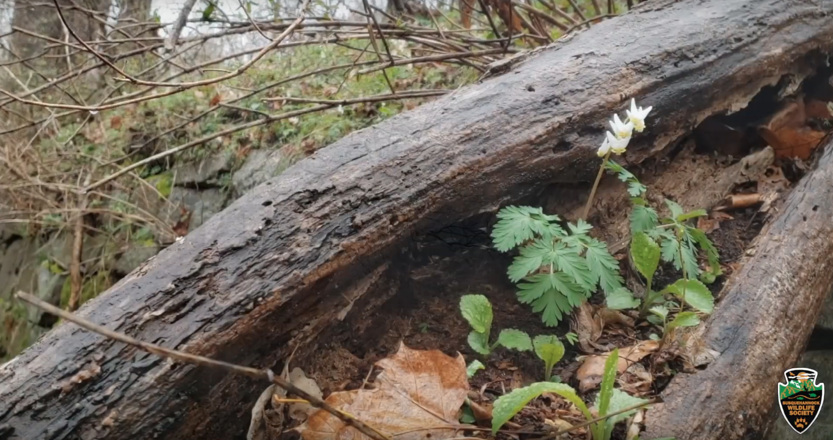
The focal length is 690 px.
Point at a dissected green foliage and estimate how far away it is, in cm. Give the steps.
Location: (553, 261)
Edge pixels: (498, 217), (608, 292)
Apparent span = sqrt((608 - 498)^2 + (292 - 217)^2) = 133 px
True span: about 12.7 cm
Depth = focal length * true span / apparent span = 690 * 12.7 / 133 = 65.9 cm
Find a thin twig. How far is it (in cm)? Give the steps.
Location: (76, 251)
Edge pixels: (72, 311), (88, 172)
Apparent span = sqrt((88 - 72)^2 + (311 - 172)^2) = 140 px
True span: about 29.2 cm
Depth = focal length * true span / apparent span = 690 * 29.2 / 140 = 143.9 cm
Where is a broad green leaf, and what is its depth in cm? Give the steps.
Location: (527, 395)
Edge pixels: (492, 409), (575, 392)
Apparent span = sqrt((575 - 492)^2 + (409 - 392)^2) = 85 px
True span: about 6.8 cm
Depth = focal length * true span / apparent span = 690 * 6.8 / 85 = 55.2 cm
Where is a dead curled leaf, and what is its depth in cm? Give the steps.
Location: (599, 360)
Edge pixels: (578, 379), (658, 342)
Apparent span = sqrt((658 - 578)^2 + (379 - 342)^2) = 88 px
True span: about 8.4 cm
Depth = focal length * true span / apparent span = 690 * 8.4 / 88 = 65.9 cm
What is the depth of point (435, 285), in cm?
74.9
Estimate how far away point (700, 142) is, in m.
0.932
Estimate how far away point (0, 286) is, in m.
1.706
